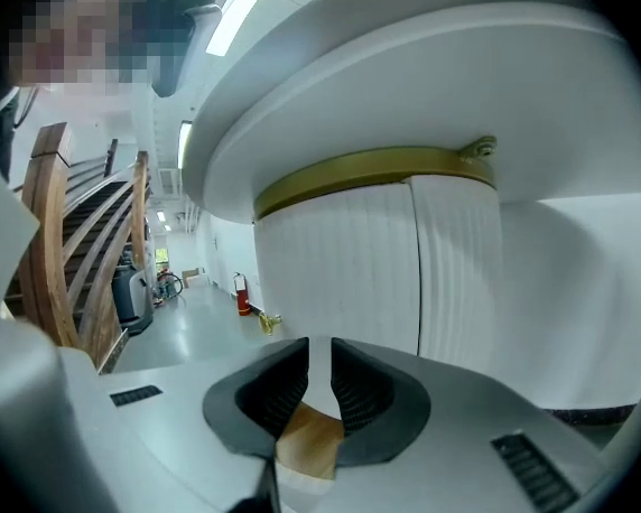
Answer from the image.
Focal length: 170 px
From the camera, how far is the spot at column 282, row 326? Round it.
Approximately 17 cm.
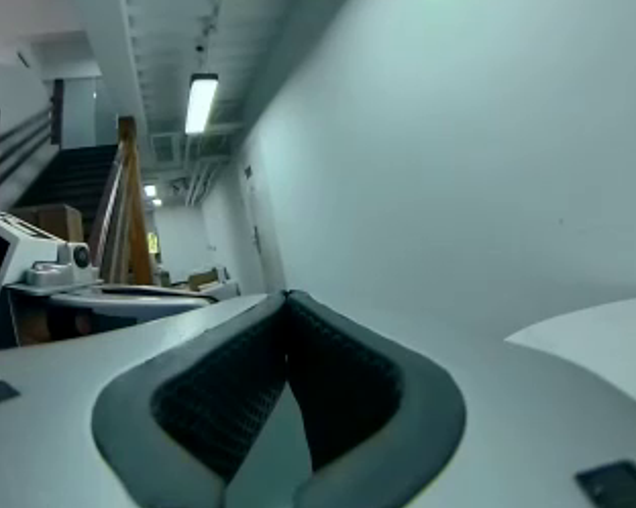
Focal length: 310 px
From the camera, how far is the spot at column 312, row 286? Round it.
Approximately 239 cm.
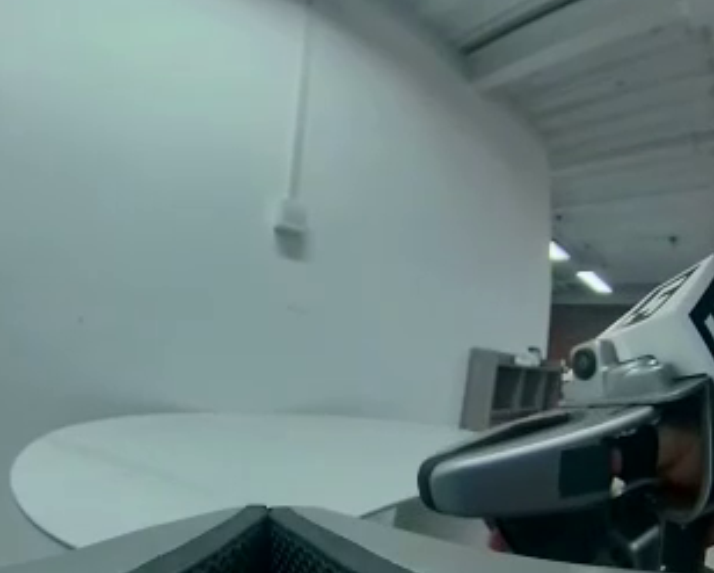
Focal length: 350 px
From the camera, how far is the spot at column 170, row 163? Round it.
Approximately 78 cm.
